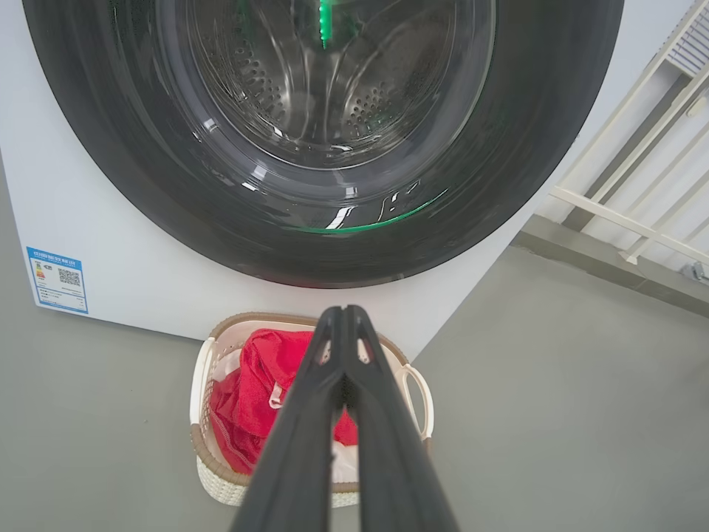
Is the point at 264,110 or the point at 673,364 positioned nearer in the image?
the point at 264,110

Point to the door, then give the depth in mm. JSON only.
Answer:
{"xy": [329, 111], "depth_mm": 401}

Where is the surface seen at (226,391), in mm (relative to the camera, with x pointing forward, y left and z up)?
(462, 166, -162)

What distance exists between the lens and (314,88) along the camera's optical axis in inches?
15.22

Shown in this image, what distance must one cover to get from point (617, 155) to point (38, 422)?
188.7 cm

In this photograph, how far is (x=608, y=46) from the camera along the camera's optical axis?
0.954ft

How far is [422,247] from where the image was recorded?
16.49 inches

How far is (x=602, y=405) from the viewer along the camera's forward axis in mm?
876

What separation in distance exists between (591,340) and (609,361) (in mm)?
77

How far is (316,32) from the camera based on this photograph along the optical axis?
1.153 feet

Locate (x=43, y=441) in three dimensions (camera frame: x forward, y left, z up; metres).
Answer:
(0.413, 0.377, -0.214)

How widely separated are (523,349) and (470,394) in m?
0.28

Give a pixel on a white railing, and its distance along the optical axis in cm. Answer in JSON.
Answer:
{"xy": [683, 185], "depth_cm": 147.8}

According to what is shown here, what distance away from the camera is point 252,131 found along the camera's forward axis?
405mm

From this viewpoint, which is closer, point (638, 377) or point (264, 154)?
point (264, 154)

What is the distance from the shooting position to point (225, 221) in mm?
394

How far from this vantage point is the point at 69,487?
0.39 metres

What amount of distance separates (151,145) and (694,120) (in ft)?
5.91

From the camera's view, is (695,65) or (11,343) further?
(695,65)
